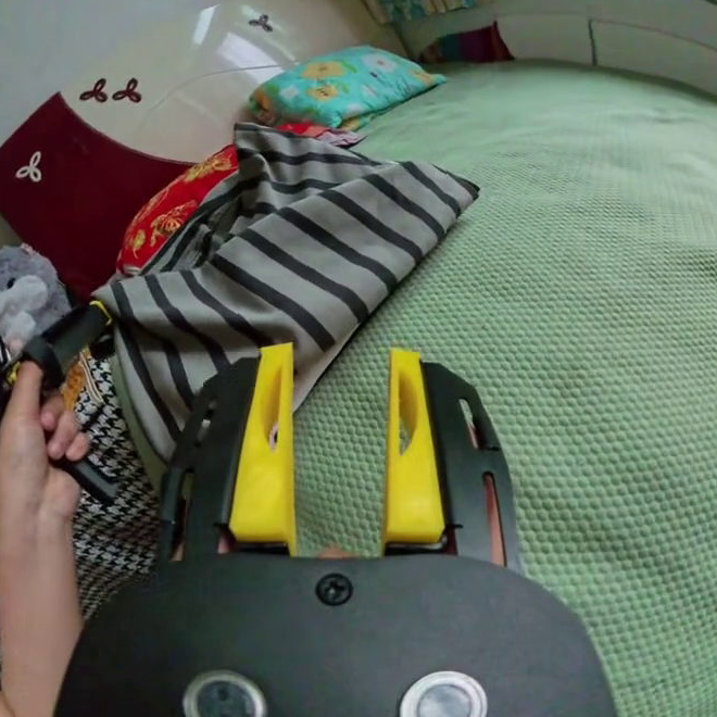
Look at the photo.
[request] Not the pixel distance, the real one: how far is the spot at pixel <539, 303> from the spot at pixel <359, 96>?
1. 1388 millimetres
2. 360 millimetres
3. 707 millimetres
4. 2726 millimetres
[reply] 3
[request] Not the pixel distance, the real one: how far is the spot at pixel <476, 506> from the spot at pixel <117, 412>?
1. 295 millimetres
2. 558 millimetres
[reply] 2
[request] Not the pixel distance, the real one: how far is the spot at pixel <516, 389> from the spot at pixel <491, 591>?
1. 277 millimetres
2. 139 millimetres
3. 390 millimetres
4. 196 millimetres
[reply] 2
